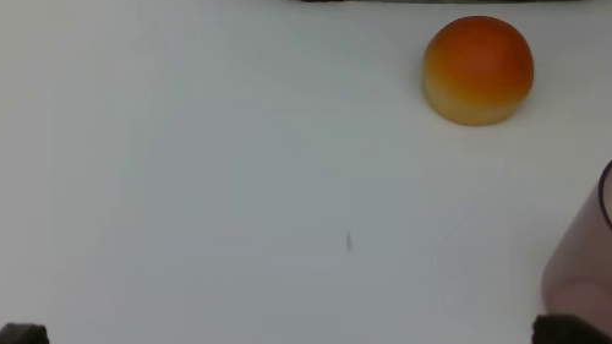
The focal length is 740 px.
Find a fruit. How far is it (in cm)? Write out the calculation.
Pixel: (479, 70)
Edge pixels: (422, 71), (534, 71)
Size in the image = 534 - 422 = 112 px
True size ≈ 6.6 cm
Distance from the camera = focal length · true size / size in the image = 740 · 6.6 / 112 = 43.6 cm
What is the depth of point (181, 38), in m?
0.506
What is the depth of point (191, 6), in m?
0.525
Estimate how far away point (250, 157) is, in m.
0.449
